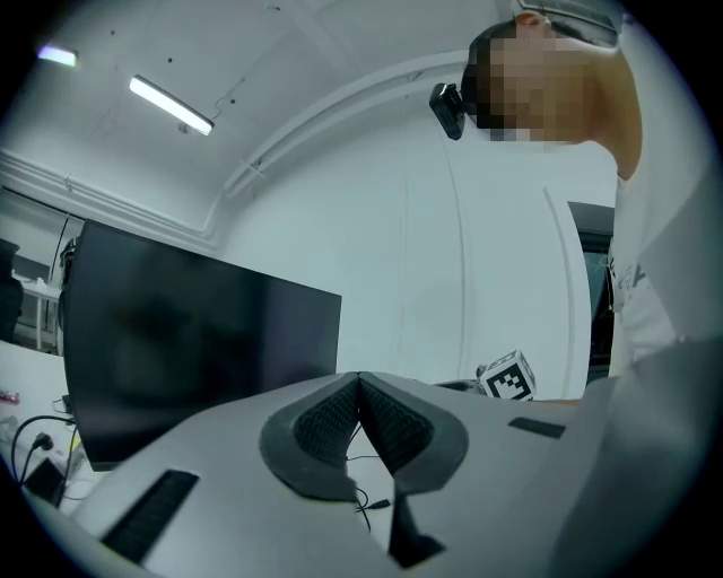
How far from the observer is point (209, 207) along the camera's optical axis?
6.569 ft

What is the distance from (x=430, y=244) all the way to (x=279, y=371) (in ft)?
2.775

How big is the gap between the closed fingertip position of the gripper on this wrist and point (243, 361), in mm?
297

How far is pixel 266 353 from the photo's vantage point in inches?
12.65

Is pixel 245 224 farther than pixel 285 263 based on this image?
Yes

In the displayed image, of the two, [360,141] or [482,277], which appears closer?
[482,277]

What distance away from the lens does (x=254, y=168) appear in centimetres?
168.4

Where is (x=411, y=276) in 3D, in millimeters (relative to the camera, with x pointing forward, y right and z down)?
(849, 271, -68)

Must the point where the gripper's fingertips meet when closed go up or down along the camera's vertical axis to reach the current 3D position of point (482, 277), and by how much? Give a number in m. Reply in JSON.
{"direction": "up", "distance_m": 0.108}

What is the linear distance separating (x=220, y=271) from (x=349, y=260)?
0.858m

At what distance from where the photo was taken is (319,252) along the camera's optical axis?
1.233m

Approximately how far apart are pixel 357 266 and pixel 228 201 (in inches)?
111.43

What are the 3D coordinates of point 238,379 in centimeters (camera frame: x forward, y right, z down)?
(26.3, -22.9, 17.4)

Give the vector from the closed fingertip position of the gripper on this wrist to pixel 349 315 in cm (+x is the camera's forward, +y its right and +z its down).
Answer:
(88.5, -6.3, 10.3)

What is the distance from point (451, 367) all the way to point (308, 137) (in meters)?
2.167

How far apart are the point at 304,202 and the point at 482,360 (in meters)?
1.789

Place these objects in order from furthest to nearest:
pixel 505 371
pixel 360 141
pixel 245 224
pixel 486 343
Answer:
pixel 245 224, pixel 360 141, pixel 486 343, pixel 505 371

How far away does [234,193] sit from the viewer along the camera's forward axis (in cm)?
208.7

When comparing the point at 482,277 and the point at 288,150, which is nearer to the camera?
the point at 482,277

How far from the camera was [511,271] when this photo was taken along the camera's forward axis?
609 mm

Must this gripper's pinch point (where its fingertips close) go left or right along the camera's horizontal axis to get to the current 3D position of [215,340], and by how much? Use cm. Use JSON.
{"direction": "left", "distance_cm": 25.5}

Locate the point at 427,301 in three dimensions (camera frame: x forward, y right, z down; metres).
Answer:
(0.784, 0.331, 0.062)

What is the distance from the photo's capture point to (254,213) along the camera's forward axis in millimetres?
2054

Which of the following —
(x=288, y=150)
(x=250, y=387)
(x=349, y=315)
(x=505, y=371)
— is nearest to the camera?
(x=505, y=371)

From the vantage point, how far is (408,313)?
82.2cm

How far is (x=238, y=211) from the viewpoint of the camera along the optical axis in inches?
96.53

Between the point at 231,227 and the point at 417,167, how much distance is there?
3013mm
